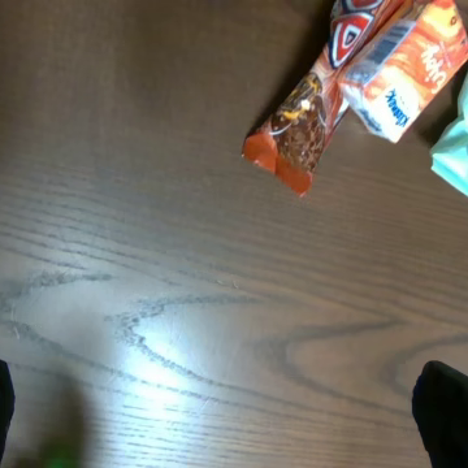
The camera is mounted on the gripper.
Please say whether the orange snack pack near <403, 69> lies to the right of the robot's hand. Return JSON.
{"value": true}

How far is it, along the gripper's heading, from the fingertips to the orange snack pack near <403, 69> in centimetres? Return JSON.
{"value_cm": 18.3}

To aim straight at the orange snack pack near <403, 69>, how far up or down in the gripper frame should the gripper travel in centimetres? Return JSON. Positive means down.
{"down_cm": -5.1}

